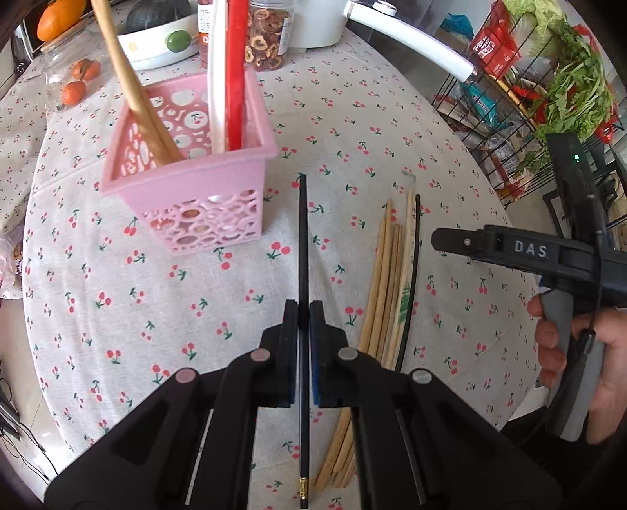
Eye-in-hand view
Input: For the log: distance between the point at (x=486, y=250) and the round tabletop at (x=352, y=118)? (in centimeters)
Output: 20.7 cm
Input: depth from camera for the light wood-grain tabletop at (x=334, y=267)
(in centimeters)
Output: Light wood-grain tabletop not visible
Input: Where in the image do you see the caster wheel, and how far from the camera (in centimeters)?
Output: Not in this picture
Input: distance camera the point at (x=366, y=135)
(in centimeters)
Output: 24.2 cm
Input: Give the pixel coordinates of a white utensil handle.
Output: (x=217, y=85)
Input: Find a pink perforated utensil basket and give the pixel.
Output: (x=191, y=196)
